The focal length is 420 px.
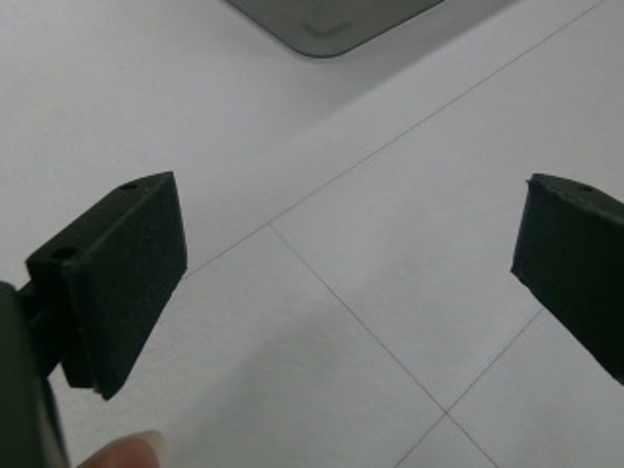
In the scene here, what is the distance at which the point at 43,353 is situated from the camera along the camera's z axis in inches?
2.61

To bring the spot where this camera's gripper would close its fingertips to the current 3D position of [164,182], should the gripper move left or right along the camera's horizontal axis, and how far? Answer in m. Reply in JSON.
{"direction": "left", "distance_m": 0.039}

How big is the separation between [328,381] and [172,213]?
0.248 feet

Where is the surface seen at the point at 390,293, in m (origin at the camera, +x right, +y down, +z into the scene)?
(0.029, 0.022, 0.153)

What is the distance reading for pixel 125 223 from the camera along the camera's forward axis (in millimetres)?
77

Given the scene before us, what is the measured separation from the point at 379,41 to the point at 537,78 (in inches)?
3.38

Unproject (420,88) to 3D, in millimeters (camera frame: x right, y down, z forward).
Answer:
(55, -74, 213)

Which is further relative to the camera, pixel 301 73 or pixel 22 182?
pixel 301 73

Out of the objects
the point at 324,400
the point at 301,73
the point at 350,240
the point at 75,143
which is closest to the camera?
the point at 324,400

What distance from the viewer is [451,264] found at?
0.159 meters

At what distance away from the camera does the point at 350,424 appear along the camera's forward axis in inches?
5.09

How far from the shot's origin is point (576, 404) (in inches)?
5.19

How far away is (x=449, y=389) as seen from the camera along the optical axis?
13.5 cm

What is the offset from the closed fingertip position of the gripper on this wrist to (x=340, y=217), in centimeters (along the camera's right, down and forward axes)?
(0.4, -0.2, 6.3)

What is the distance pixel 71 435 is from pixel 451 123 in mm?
193

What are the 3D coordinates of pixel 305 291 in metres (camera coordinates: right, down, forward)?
(-0.002, 0.021, 0.154)

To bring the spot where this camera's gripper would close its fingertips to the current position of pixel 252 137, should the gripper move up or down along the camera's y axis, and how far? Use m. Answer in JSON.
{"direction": "up", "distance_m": 0.040}

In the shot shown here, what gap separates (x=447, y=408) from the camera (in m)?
0.132

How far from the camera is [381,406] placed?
5.20 inches

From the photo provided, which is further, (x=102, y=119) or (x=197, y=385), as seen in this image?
(x=102, y=119)

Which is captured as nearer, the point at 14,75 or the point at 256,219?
the point at 256,219

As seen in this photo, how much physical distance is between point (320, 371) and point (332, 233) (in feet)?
0.177

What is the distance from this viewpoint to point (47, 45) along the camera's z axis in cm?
23.4

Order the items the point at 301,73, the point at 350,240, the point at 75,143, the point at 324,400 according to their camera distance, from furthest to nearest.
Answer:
the point at 301,73, the point at 75,143, the point at 350,240, the point at 324,400

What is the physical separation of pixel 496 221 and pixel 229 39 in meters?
0.171

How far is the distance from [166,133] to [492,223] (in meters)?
0.149

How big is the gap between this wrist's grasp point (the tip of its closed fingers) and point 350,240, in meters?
0.058
